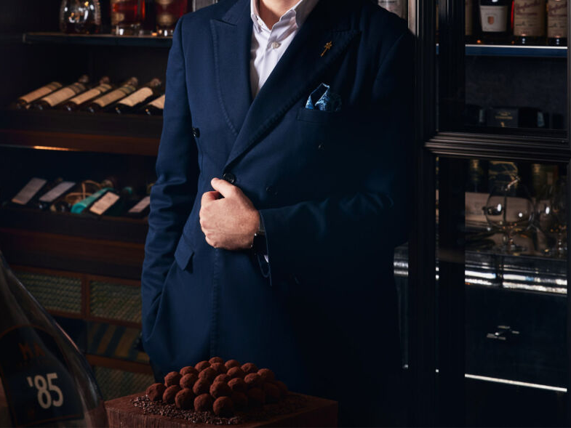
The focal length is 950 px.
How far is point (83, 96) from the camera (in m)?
3.414
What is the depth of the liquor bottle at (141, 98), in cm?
328.7
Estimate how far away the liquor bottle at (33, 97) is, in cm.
348.6
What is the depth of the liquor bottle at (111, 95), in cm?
335.5
